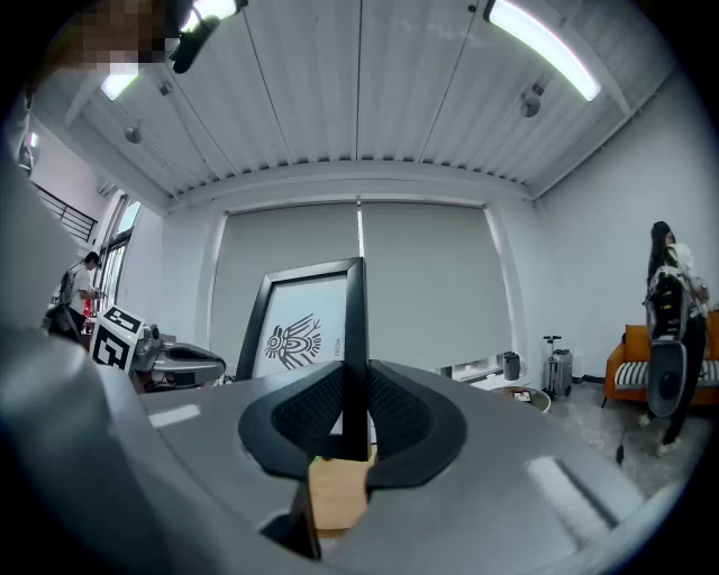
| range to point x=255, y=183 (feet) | 5.4 |
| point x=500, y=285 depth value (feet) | 5.7 |
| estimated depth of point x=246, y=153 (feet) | 4.6 |
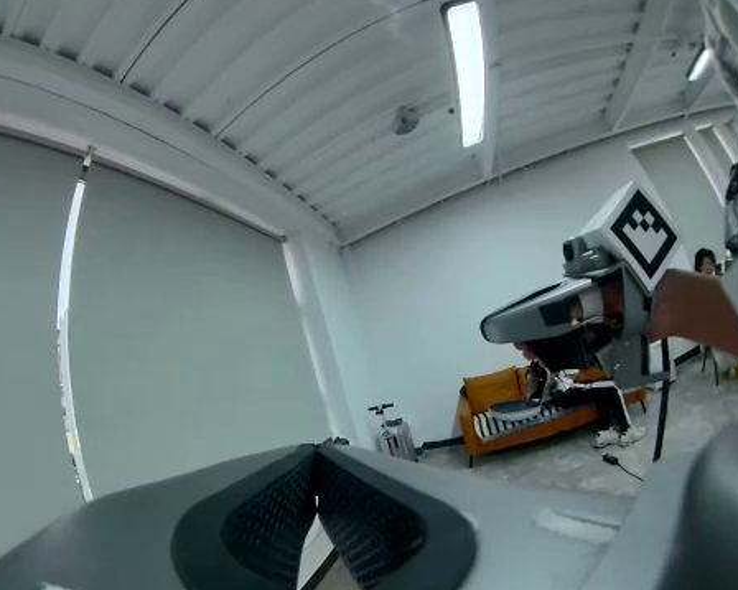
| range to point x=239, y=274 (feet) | 5.4 |
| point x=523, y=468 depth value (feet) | 5.5 |
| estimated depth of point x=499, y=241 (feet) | 9.4 |
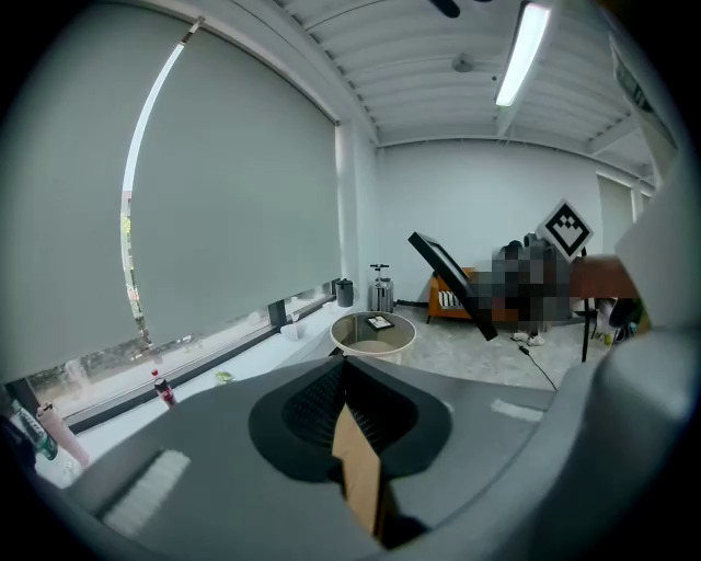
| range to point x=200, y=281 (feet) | 2.2 |
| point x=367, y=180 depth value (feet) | 6.7 |
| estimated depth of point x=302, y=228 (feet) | 4.4 |
